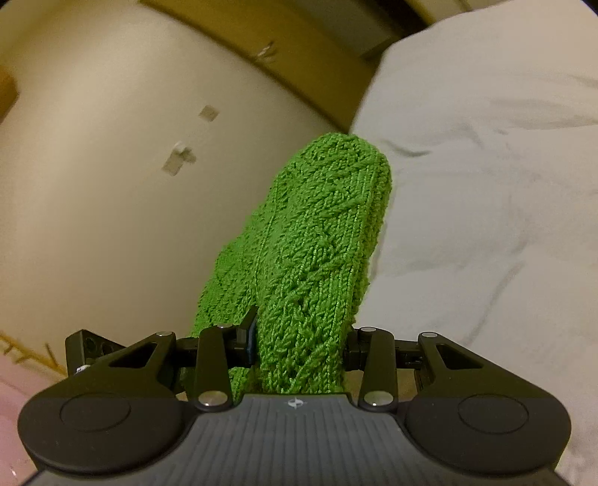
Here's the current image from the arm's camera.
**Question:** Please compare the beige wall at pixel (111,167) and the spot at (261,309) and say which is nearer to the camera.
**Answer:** The spot at (261,309).

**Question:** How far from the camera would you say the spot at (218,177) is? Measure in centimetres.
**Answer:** 147.5 cm.

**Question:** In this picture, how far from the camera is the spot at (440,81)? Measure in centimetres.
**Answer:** 61.8 cm.

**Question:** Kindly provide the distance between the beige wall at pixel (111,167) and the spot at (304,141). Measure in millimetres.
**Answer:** 1211 mm.

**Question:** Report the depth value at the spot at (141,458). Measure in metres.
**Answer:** 0.034 m.

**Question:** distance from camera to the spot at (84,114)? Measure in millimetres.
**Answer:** 1035 mm.

